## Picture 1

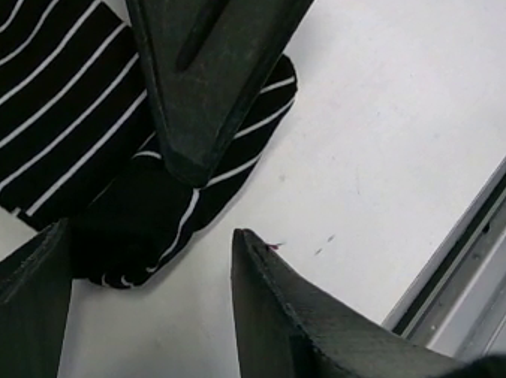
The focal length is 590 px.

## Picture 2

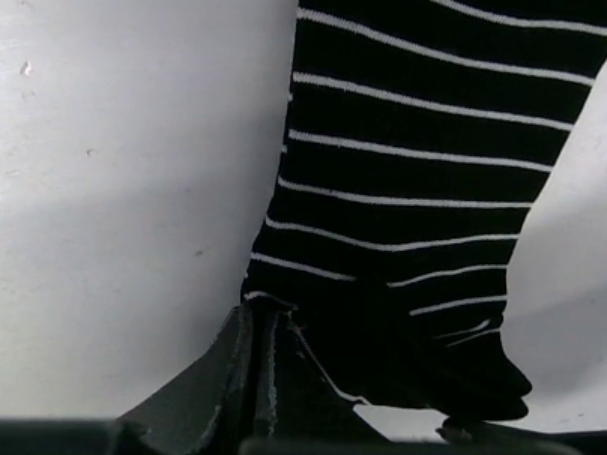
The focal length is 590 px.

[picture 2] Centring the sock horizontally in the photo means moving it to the left.
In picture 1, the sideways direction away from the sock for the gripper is right.
